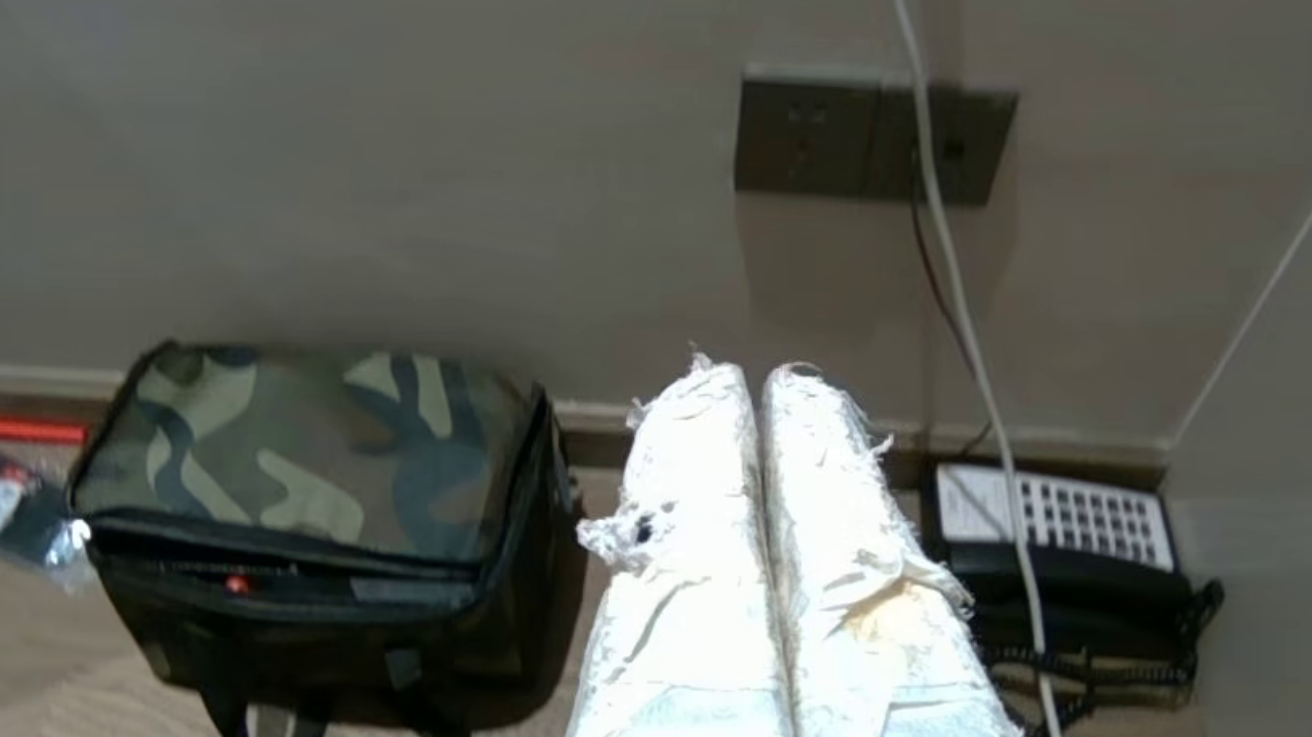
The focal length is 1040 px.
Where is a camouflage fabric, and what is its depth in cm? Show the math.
Position in the image: (342, 446)
Opposite edges: (111, 419), (511, 467)
Size in the image = √((511 - 111)² + (467 - 419)²) = 403 px
Real size ≈ 30.3 cm
Distance = focal length · real size / size in the image = 1040 · 30.3 / 403 = 78.2 cm
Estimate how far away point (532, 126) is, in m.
0.714
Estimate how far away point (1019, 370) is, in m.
0.867
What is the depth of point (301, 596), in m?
0.713
